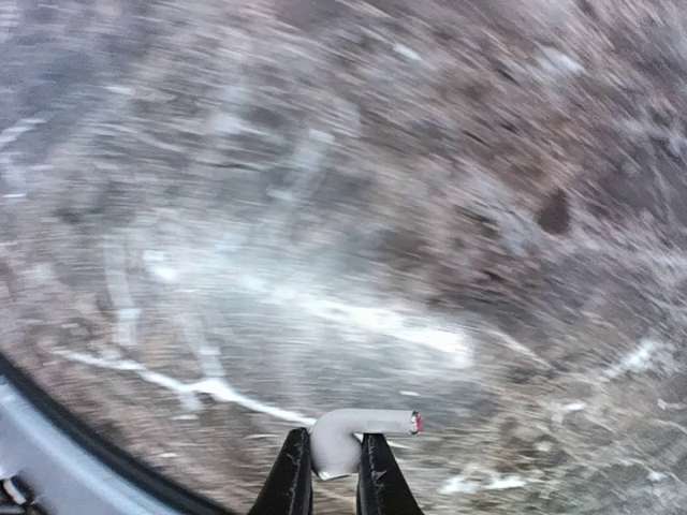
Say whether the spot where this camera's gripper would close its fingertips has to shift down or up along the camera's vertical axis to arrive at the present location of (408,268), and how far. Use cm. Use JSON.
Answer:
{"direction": "up", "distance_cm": 4.8}

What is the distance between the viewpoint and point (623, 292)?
0.11m

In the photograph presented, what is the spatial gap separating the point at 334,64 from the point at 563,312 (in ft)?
0.42

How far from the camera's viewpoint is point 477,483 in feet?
0.51

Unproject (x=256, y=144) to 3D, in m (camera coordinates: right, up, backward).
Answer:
(-0.031, 0.045, -0.139)

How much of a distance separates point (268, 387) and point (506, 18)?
0.19 m

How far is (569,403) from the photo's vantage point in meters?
0.13

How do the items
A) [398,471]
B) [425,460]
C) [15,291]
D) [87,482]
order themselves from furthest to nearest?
1. [87,482]
2. [15,291]
3. [425,460]
4. [398,471]

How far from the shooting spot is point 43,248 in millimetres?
199

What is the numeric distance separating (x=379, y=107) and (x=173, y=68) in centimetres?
9.6

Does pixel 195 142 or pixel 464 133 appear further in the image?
pixel 195 142

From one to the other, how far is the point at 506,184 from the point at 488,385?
83 mm

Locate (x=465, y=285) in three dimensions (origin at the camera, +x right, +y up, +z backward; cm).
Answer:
(5.0, -1.0, -13.2)

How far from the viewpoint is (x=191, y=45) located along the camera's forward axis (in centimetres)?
13.5

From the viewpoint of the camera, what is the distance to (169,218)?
0.16m

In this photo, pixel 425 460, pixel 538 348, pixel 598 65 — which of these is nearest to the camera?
pixel 598 65

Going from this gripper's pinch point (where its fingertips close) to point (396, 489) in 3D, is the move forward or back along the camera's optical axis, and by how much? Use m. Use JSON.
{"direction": "back", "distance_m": 0.031}

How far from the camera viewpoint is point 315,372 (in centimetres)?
16.1

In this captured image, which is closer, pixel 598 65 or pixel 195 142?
pixel 598 65

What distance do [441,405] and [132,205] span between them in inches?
6.88

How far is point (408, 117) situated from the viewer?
12.2 centimetres

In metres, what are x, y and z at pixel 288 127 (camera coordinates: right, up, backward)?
(-0.017, 0.050, -0.134)

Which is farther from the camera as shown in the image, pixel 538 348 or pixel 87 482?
pixel 87 482

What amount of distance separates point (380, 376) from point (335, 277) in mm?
48

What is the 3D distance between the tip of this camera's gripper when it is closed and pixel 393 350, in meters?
0.06

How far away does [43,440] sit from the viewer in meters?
0.30

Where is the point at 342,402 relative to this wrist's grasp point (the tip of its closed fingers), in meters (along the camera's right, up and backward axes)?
(0.004, -0.015, -0.068)
